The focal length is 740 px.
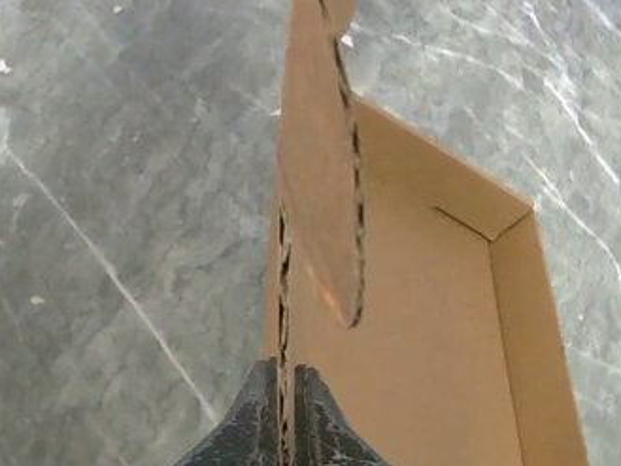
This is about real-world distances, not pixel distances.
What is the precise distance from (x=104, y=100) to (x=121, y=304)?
12.1 cm

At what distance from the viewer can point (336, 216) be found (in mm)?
117

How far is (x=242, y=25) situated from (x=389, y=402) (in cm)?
25.3

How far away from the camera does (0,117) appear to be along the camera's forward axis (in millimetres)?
367

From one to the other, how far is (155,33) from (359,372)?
241 millimetres

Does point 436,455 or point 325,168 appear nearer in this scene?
point 325,168

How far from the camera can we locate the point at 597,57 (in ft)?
1.618

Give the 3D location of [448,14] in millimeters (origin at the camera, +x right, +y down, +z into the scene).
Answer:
(88, -139, 486)

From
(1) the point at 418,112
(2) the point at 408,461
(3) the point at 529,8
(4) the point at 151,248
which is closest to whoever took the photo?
(2) the point at 408,461

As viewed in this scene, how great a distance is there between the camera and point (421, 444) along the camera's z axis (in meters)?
0.285

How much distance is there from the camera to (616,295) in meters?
0.382

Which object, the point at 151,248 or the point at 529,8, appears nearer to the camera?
the point at 151,248

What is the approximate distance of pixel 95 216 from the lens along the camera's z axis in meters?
0.346

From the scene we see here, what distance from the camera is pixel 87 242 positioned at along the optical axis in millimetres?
337

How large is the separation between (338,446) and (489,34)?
429mm

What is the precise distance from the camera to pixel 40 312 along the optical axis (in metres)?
0.313

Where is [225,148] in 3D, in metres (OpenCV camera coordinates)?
(-0.044, -0.043, 0.385)

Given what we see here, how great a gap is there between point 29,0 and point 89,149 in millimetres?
112

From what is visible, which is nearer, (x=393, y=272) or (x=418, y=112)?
(x=393, y=272)

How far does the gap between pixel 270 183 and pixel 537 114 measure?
177 mm

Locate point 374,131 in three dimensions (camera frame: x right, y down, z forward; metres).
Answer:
(0.028, -0.044, 0.330)

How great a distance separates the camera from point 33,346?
0.996 ft

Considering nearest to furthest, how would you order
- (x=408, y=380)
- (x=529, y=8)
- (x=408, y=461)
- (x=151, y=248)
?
(x=408, y=461) → (x=408, y=380) → (x=151, y=248) → (x=529, y=8)
